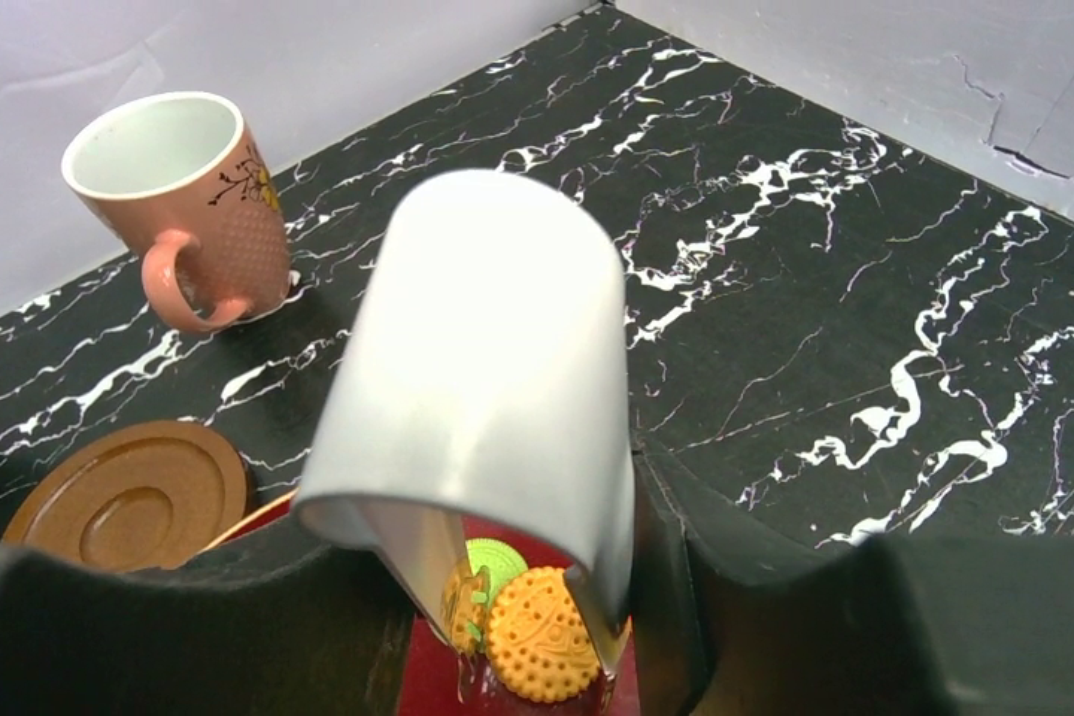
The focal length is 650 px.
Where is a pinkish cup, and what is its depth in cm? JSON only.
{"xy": [193, 197], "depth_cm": 28.8}
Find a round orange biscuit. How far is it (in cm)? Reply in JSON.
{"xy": [539, 649], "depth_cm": 23.5}
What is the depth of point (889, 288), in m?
0.360
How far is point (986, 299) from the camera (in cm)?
35.2
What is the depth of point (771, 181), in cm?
41.7
